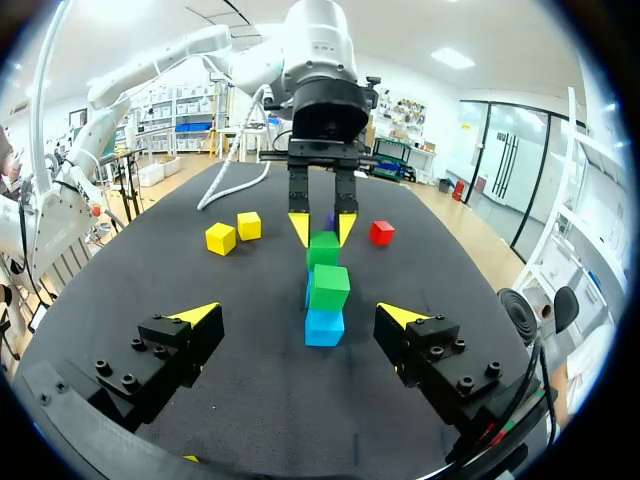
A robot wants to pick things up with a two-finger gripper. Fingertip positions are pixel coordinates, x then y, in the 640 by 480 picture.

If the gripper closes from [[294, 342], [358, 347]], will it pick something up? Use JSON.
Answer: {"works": false, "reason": "misses"}

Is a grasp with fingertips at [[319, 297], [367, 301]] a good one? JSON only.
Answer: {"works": false, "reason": "finger_hits_object"}

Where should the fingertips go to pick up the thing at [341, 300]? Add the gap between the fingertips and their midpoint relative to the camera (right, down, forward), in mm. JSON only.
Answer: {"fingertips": [[297, 305], [353, 309]], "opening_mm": 52, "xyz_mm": [18, 69, 184]}

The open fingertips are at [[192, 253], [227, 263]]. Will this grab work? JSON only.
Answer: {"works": false, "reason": "misses"}

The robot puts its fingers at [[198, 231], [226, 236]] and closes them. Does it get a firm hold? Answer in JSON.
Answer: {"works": false, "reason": "finger_hits_object"}

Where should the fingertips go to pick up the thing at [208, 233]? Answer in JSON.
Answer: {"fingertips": [[201, 242], [236, 250]]}

